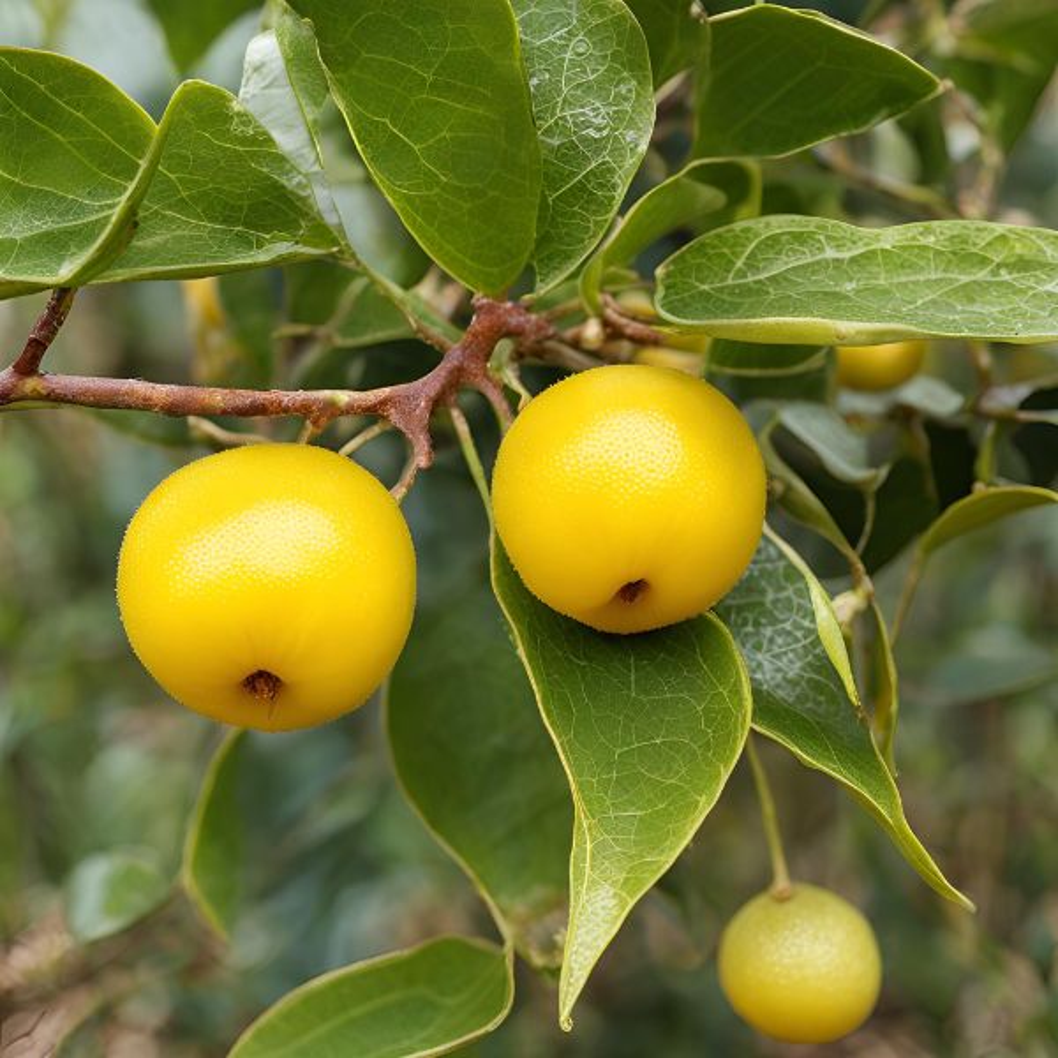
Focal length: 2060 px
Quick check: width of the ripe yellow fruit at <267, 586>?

That'd be about 2.8 centimeters.

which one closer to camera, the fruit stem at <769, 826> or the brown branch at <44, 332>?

The brown branch sits closer.

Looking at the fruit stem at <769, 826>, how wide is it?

0.2 centimeters, roughly.

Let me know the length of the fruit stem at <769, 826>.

Best guess, 2.1 centimeters.

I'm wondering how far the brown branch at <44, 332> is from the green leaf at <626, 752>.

Looks like 7.0 centimeters.

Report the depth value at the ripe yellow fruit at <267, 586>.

That's 19.2 centimeters.

